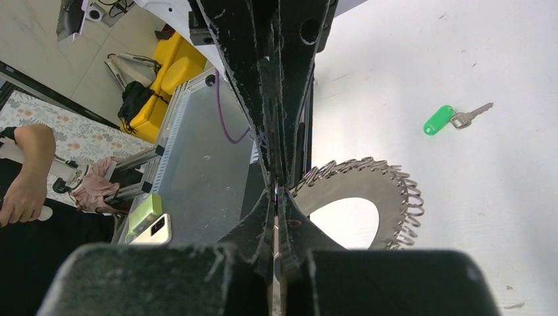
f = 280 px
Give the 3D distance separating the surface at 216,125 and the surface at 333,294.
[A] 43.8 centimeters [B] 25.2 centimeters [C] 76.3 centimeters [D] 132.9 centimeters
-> [C] 76.3 centimeters
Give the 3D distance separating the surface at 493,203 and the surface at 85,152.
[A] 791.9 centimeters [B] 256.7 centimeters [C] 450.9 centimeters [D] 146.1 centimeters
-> [B] 256.7 centimeters
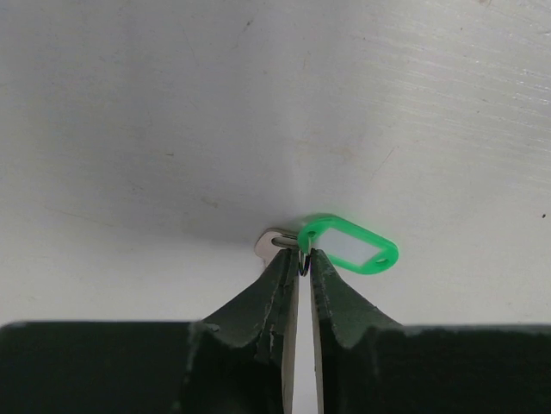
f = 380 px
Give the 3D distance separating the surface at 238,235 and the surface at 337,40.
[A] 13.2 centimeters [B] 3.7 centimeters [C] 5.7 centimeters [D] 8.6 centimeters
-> [D] 8.6 centimeters
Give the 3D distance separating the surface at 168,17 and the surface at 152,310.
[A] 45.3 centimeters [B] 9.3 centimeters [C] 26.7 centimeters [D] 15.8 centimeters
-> [D] 15.8 centimeters
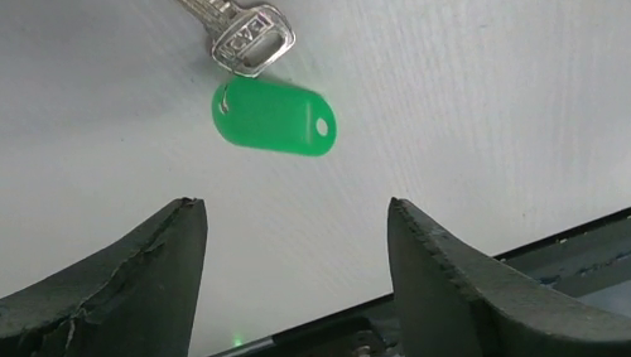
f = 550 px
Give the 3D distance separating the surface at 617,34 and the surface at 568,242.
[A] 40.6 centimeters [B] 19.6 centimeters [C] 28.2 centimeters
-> [B] 19.6 centimeters
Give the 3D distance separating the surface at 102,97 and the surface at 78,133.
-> 1.9 centimeters
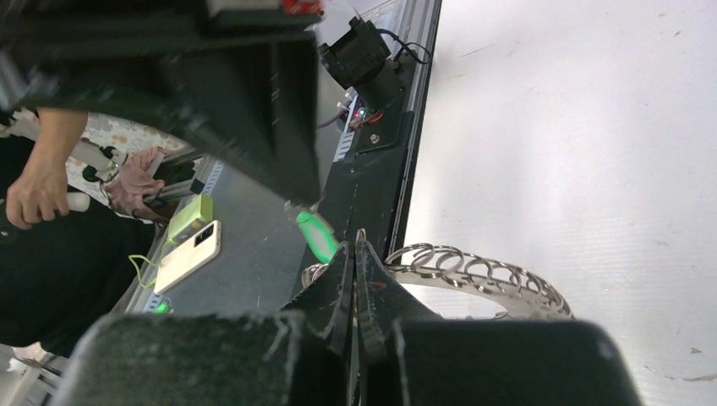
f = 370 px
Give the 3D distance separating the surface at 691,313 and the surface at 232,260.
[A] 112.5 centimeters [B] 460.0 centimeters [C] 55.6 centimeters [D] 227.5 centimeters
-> [C] 55.6 centimeters
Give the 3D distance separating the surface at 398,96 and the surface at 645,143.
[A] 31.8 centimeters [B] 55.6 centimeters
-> [A] 31.8 centimeters
